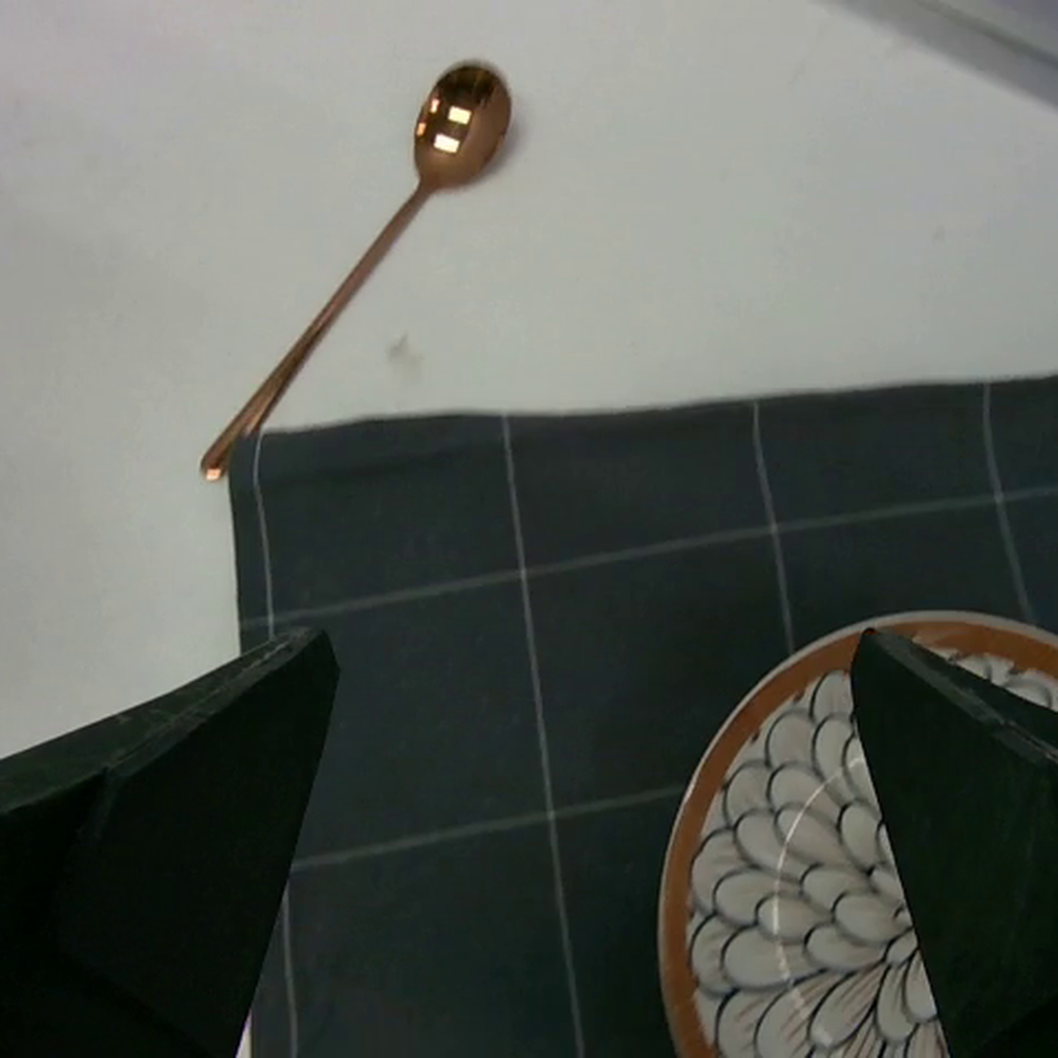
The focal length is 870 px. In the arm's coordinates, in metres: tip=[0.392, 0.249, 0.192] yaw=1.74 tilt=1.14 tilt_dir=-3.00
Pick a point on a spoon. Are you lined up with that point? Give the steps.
Spoon: at (362, 254)
Where the gripper would land if lowered vertically: (568, 720)
Error right in the picture ≈ -0.090 m
Error up in the picture ≈ 0.193 m
Picture right, in the arm's axes = (cos(yaw), sin(yaw)) = (cos(1.74), sin(1.74)) = (-0.168, 0.986)
Picture up, in the arm's axes = (-sin(yaw), cos(yaw)) = (-0.986, -0.168)
Move = error right * picture right + error up * picture up = -0.090 * (-0.168, 0.986) + 0.193 * (-0.986, -0.168) = (-0.175, -0.121) m
Goal = tip + move = (0.392, 0.249) + (-0.175, -0.121) = (0.217, 0.128) m
Distance to move = sqrt((-0.175)^2 + (-0.121)^2) = 0.213 m
Lined up (within 0.02 m)? 0.213 >= 0.02, so no
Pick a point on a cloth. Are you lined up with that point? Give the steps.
Cloth: at (552, 618)
Where the gripper would land if lowered vertically: (568, 720)
Error right in the picture ≈ -0.007 m
Error up in the picture ≈ 0.038 m
Picture right, in the arm's axes = (cos(yaw), sin(yaw)) = (cos(1.74), sin(1.74)) = (-0.168, 0.986)
Picture up, in the arm's axes = (-sin(yaw), cos(yaw)) = (-0.986, -0.168)
Move = error right * picture right + error up * picture up = -0.007 * (-0.168, 0.986) + 0.038 * (-0.986, -0.168) = (-0.036, -0.013) m
Goal = tip + move = (0.392, 0.249) + (-0.036, -0.013) = (0.356, 0.236) m
Distance to move = sqrt((-0.036)^2 + (-0.013)^2) = 0.038 m
Lined up (within 0.02 m)? 0.038 >= 0.02, so no
